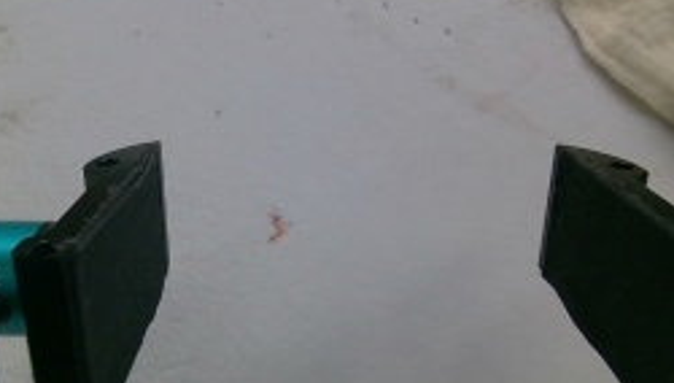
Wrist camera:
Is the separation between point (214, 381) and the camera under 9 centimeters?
nope
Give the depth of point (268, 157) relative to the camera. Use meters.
Roughly 0.196 meters from the viewpoint.
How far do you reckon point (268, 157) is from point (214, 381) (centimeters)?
Estimated: 7.6 centimeters.
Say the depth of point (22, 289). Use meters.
The camera is 0.067 meters from point (22, 289).
